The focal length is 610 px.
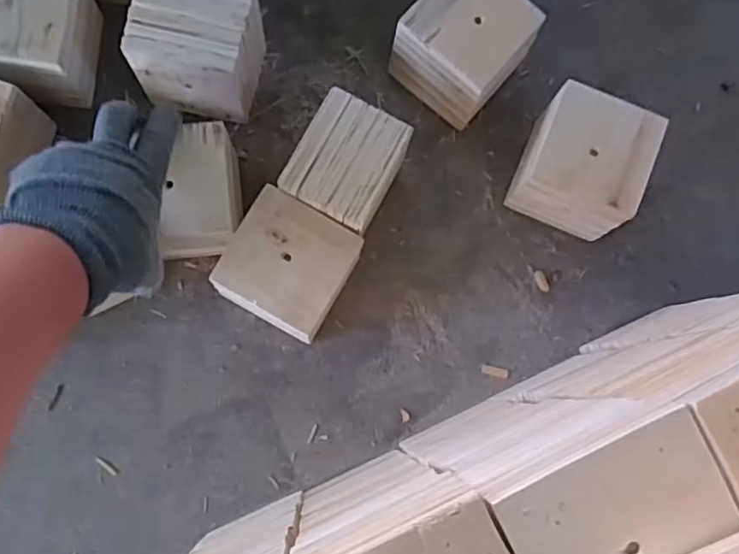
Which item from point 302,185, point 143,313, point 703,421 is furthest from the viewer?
point 143,313

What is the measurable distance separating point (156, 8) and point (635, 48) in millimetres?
444

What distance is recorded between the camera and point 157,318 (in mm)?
531

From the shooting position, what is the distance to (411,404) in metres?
0.536

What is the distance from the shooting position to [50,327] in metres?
0.306

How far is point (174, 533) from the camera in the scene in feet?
1.609

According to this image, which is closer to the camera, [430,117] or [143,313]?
[143,313]

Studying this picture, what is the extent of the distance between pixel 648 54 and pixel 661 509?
51.5 cm

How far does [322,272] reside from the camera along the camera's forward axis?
481 mm

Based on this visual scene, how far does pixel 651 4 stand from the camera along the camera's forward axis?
2.088 ft

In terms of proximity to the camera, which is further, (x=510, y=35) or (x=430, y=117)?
(x=430, y=117)

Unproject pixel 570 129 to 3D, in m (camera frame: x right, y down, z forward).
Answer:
(0.163, -0.118, 0.521)

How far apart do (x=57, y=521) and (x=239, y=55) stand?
16.37 inches

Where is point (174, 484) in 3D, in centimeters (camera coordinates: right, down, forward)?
(-16.8, 17.8, 50.2)

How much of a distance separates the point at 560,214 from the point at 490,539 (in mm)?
384

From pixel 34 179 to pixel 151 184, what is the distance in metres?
0.073

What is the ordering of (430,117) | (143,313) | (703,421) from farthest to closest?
(430,117) → (143,313) → (703,421)

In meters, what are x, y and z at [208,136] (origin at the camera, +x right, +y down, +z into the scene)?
(-0.129, -0.110, 0.495)

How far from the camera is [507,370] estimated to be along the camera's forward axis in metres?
0.548

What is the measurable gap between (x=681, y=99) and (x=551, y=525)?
1.700 ft

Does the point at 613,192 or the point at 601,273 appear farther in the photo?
the point at 601,273

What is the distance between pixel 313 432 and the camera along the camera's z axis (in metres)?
0.523

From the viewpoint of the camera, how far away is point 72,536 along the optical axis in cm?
48.9
